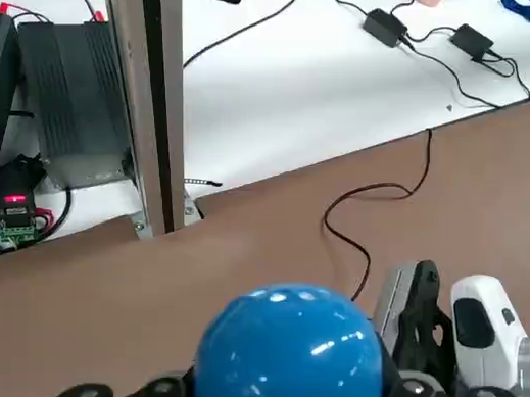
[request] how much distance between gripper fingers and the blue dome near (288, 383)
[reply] 0.058m
